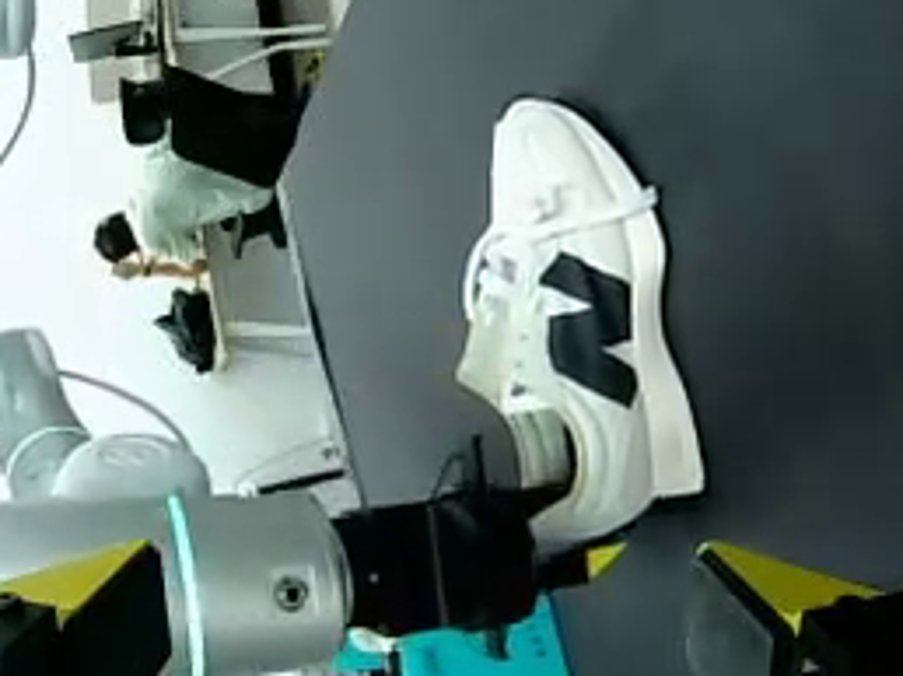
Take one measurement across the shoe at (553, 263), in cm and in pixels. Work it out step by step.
Physical size ≈ 28.5 cm
Edges: (525, 99), (599, 534)
Apparent size = sqrt((599 - 525)^2 + (534 - 99)^2) = 441 px
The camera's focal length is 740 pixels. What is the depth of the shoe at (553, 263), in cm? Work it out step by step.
Distance = focal length * physical size / apparent size = 740 * 28.5 / 441 = 47.8 cm
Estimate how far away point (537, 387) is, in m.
0.445
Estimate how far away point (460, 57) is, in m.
0.646
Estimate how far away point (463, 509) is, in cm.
35.1
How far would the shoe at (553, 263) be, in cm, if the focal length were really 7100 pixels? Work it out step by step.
Distance = focal length * physical size / apparent size = 7100 * 28.5 / 441 = 458.8 cm
